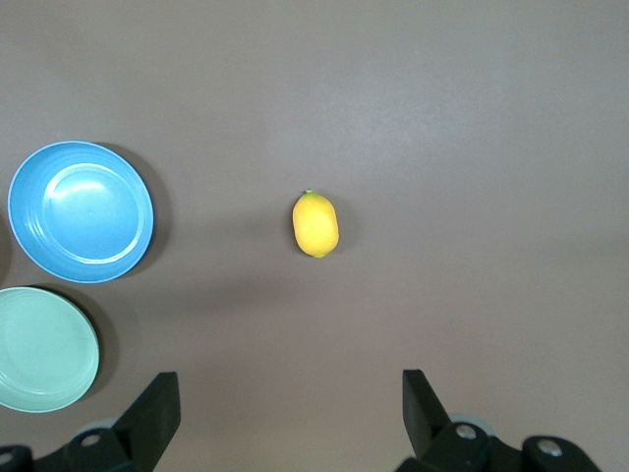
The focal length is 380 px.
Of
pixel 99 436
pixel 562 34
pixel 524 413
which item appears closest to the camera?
pixel 99 436

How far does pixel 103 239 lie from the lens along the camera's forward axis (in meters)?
0.548

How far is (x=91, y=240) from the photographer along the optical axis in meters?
0.549

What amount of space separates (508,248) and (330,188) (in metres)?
0.280

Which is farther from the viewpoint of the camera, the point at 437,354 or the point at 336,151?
the point at 437,354

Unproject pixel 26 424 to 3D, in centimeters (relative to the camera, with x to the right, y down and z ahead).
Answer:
(-47.0, 30.2, 61.0)

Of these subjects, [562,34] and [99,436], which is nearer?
[99,436]

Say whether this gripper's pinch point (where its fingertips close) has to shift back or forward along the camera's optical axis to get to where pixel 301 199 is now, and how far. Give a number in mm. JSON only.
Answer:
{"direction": "forward", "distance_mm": 349}

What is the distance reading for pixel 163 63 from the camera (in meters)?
0.516

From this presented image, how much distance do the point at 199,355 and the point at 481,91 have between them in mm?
568

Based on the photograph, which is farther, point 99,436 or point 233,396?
point 233,396

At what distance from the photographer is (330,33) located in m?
0.509

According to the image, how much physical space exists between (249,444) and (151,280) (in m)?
0.312

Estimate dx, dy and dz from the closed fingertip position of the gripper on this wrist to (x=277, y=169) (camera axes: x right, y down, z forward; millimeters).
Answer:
(-45, -156, 379)

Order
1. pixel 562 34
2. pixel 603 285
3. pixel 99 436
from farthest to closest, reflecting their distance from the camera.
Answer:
pixel 603 285 → pixel 562 34 → pixel 99 436

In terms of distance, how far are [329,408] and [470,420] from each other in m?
0.230

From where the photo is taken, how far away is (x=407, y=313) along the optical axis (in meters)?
0.581

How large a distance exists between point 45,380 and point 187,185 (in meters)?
0.376

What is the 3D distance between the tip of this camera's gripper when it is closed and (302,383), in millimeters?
469

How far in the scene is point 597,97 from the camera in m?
0.524

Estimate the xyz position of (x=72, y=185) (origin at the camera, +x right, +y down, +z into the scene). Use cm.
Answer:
(-34.9, -7.4, 53.7)

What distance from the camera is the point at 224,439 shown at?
0.618 metres

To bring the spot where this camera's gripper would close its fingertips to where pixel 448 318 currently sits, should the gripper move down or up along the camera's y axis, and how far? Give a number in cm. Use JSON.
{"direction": "down", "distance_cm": 6.4}

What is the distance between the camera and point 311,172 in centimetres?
54.3

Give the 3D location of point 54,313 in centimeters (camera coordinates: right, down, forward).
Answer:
(-39.1, 11.3, 56.2)

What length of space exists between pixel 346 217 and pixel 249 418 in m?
0.359

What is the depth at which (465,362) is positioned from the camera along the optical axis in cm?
59.5
